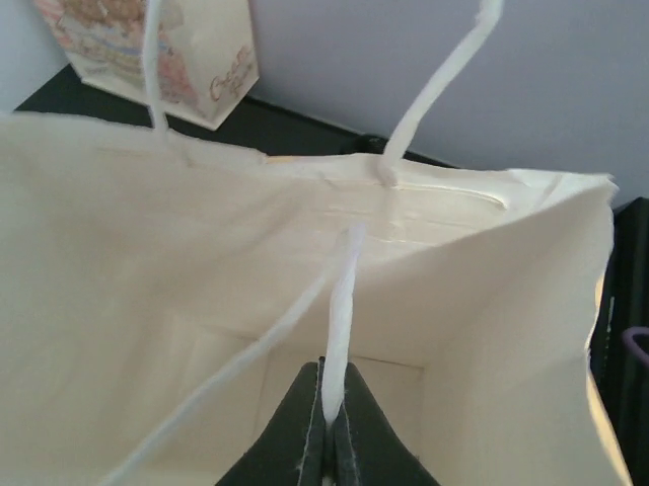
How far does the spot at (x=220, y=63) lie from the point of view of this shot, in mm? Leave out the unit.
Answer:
442
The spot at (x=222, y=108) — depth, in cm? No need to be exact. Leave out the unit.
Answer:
48
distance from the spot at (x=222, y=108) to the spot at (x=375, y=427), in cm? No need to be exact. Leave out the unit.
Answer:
48
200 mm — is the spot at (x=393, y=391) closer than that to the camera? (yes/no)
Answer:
no
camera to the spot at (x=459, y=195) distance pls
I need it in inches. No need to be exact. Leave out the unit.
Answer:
5
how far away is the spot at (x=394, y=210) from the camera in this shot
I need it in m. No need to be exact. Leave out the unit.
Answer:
0.15
